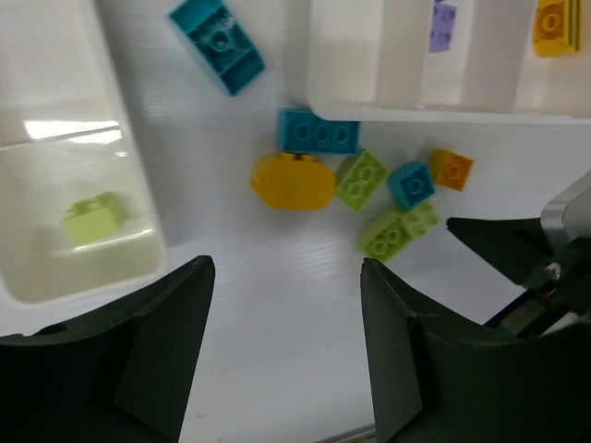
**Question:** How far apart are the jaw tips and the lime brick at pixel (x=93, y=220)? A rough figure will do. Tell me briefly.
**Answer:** Around 16 cm to the lime brick at pixel (x=93, y=220).

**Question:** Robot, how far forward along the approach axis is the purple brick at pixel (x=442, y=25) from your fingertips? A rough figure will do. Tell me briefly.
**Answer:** 22 cm forward.

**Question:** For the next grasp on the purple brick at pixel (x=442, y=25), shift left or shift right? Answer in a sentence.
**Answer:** For the purple brick at pixel (x=442, y=25), it's right.

